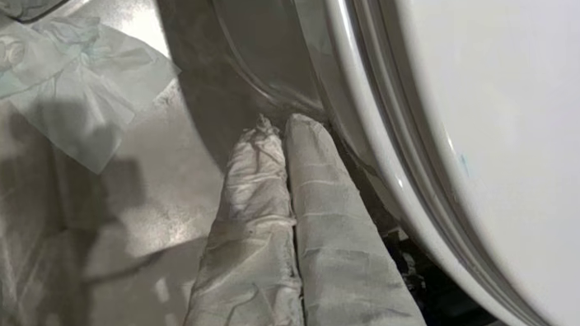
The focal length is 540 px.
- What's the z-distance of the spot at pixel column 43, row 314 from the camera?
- 0.625 m
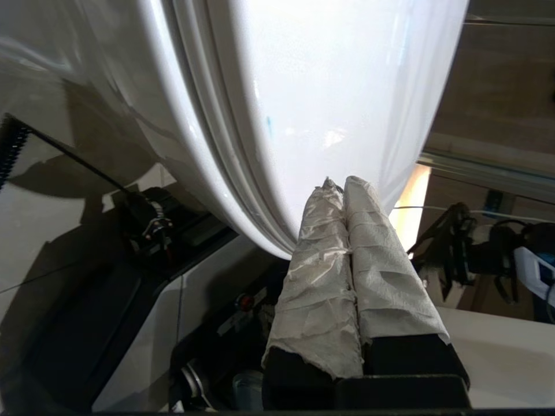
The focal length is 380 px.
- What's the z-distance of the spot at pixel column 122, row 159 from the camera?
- 0.608 m
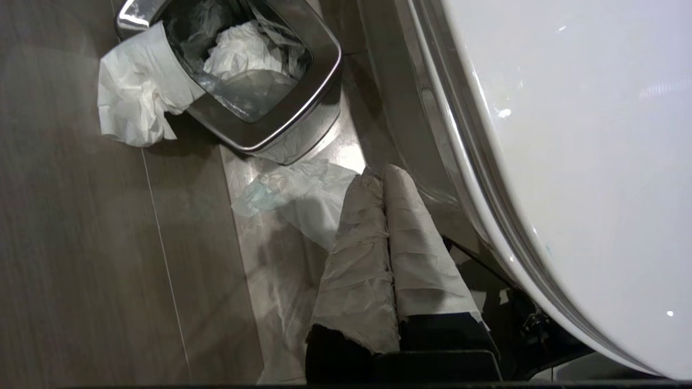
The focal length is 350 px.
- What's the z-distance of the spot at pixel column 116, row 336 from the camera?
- 0.314 m
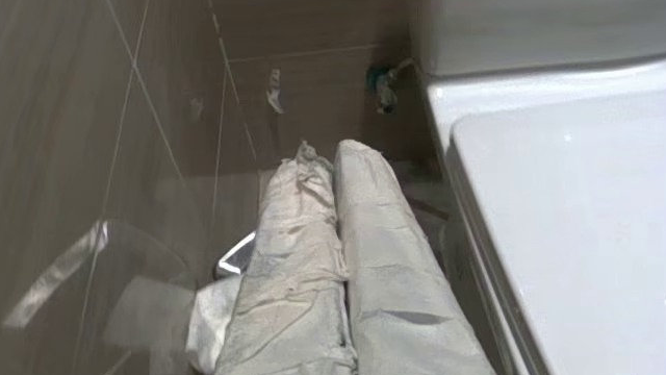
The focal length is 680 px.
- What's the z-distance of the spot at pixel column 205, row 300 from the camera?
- 0.750 m
